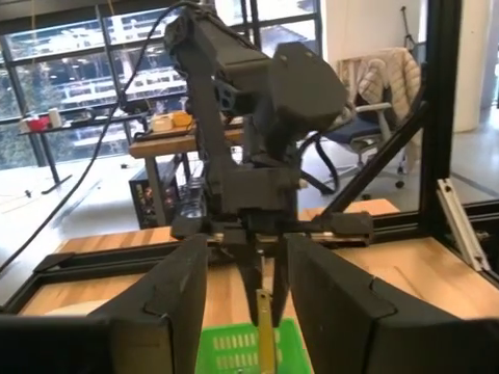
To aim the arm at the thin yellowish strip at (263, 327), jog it 1 inch to the right and 6 inches down.
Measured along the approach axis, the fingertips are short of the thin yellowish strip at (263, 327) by 5 inches.
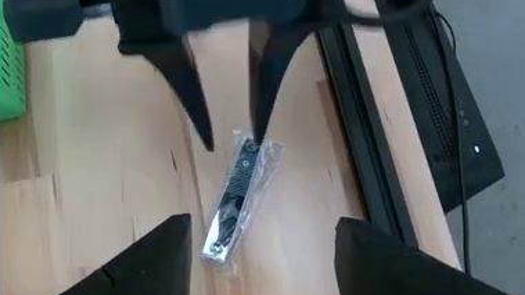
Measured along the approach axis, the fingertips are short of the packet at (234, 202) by 6 inches.
